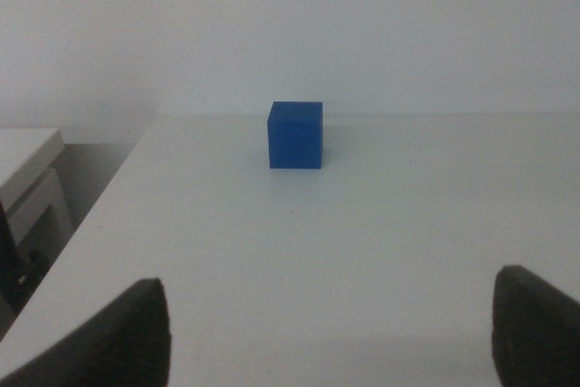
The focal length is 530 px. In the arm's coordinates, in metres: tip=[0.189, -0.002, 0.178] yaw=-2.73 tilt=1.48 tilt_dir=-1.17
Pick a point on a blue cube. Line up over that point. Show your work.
Blue cube: at (296, 136)
Going straight down, the gripper lands: below the picture
Gap right in the picture ≈ -0.024 m
Gap up in the picture ≈ 0.380 m
Picture right, in the arm's axes = (cos(yaw), sin(yaw)) = (cos(-2.73), sin(-2.73)) = (-0.916, -0.400)
Picture up, in the arm's axes = (-sin(yaw), cos(yaw)) = (0.400, -0.916)
Move = gap right * picture right + gap up * picture up = -0.024 * (-0.916, -0.400) + 0.380 * (0.400, -0.916) = (0.174, -0.338) m
Target = tip + move = (0.189, -0.002) + (0.174, -0.338) = (0.363, -0.340) m
Distance to move = sqrt(0.174^2 + (-0.338)^2) = 0.380 m
Lined up before the move (within 0.02 m)? 0.380 >= 0.02, so no
